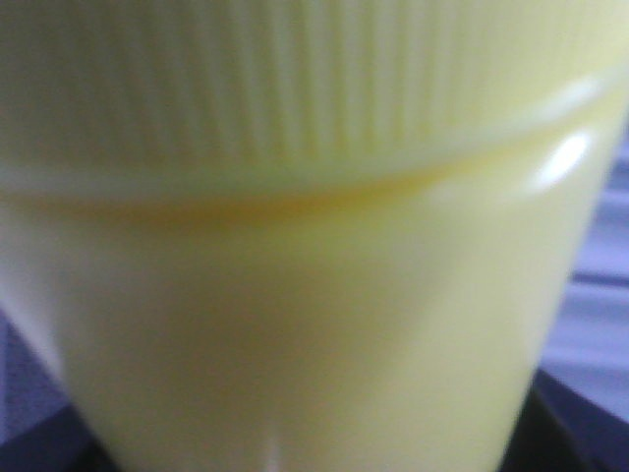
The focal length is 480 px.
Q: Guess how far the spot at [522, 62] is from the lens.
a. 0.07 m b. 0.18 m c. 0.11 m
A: a
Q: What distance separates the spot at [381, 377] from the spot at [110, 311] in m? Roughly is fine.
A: 0.04 m
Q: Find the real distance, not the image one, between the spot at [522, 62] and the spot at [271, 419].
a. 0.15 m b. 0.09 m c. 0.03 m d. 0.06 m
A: d
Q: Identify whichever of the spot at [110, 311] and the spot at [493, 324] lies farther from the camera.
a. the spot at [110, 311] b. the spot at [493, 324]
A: b
